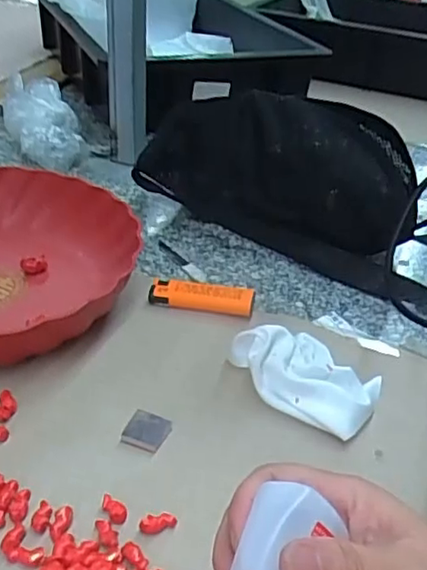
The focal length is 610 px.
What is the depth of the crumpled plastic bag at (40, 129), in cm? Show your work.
Edge pixels: (15, 74), (70, 170)
True span ≈ 12.8 cm
Span in pixels = sqrt((70 - 15)^2 + (170 - 74)^2) = 111 px
Depth = focal length * true span / span in pixels = 610 * 12.8 / 111 = 70.3 cm
